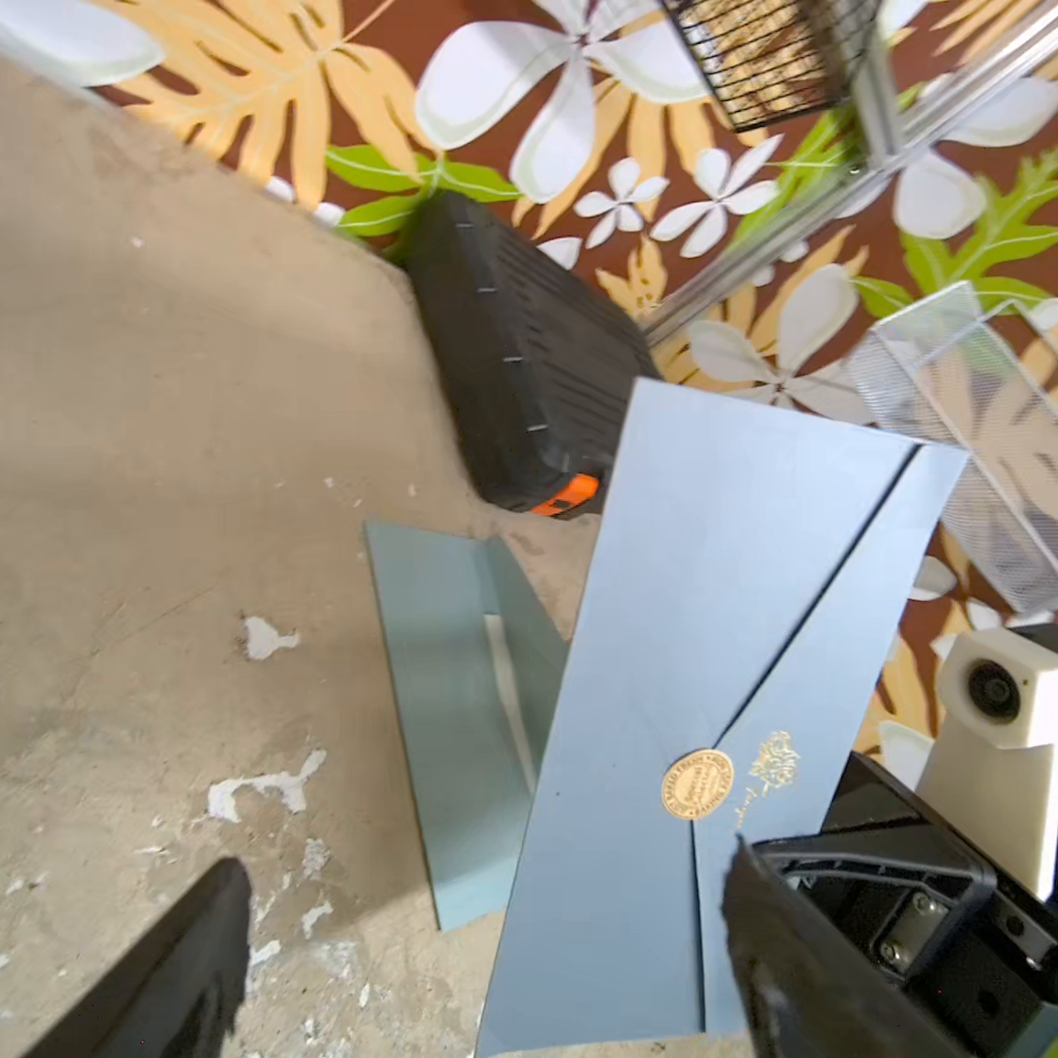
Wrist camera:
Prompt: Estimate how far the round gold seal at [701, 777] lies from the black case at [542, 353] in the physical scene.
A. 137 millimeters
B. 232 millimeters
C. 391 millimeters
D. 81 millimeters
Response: C

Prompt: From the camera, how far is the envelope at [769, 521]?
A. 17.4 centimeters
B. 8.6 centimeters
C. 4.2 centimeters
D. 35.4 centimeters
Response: A

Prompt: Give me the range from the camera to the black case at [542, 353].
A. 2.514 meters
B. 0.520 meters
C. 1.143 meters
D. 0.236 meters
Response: B

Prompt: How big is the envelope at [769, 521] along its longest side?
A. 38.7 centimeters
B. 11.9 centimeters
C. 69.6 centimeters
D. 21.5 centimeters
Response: D

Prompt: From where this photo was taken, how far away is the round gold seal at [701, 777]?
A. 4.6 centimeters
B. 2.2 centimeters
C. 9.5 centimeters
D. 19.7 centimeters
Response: D

